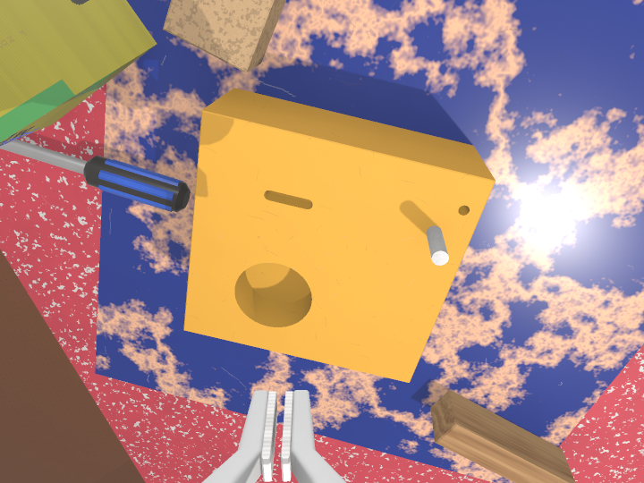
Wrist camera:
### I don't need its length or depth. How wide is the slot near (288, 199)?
0.005 m.

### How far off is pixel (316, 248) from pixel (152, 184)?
0.099 m.

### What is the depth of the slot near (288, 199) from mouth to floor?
0.008 m.

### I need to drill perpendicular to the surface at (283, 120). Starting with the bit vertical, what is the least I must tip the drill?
90 degrees.

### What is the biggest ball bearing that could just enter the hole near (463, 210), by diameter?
0.005 m.

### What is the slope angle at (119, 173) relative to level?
53 degrees.

